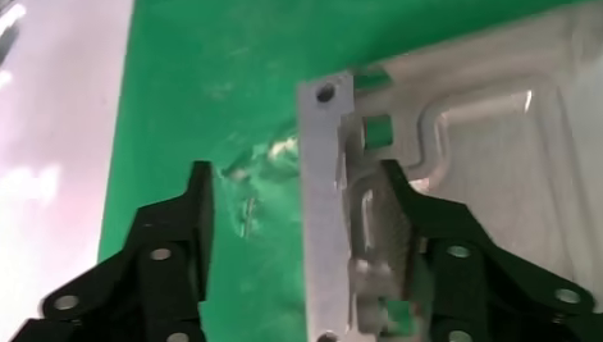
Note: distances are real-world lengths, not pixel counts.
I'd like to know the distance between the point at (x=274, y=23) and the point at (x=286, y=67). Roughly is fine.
27 millimetres
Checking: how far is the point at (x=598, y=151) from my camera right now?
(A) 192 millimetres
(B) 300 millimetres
(A)
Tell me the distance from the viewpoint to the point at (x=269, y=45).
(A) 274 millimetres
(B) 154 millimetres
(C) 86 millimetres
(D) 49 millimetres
(A)
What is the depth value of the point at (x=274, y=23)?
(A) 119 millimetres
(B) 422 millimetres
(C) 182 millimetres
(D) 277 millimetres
(D)
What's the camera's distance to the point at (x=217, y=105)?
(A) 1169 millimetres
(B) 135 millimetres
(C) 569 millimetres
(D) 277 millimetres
(D)
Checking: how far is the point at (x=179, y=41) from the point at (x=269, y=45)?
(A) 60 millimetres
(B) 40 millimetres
(A)
